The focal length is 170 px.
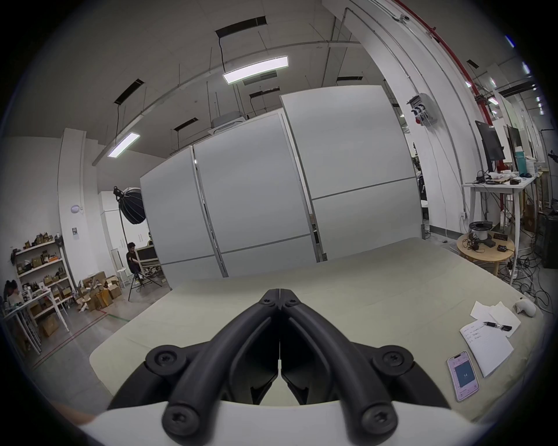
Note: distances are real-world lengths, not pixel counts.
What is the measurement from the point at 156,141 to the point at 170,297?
325.09 inches

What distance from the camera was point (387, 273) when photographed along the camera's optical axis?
710mm

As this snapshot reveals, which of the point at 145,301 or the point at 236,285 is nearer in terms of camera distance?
the point at 236,285

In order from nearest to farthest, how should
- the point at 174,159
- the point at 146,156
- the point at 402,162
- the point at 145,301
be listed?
the point at 402,162, the point at 174,159, the point at 145,301, the point at 146,156

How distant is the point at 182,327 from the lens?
0.636 meters

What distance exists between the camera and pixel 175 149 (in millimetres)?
7330

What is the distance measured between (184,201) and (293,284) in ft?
4.697

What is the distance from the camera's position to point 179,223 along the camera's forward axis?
1652mm

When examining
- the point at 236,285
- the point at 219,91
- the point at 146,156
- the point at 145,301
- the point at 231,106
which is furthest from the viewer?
the point at 146,156

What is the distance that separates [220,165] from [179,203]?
0.635 m

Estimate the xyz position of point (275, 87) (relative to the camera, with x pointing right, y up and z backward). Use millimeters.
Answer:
(-125, 5411, -5118)

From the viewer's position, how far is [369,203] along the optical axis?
1389 mm

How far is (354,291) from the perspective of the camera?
2.191 feet

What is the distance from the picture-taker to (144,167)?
6089mm

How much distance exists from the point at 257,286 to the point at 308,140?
1.293m

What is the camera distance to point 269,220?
152.8 centimetres

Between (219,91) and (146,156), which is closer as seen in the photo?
(219,91)

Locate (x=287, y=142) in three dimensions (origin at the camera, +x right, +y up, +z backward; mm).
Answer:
(78, 751, -1409)

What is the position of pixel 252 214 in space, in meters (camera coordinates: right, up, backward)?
(-0.245, 0.087, -1.539)

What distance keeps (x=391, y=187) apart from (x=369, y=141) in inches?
19.33

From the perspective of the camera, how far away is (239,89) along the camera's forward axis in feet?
15.548

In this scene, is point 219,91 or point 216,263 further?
point 219,91

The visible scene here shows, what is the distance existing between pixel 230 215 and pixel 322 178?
0.928 m
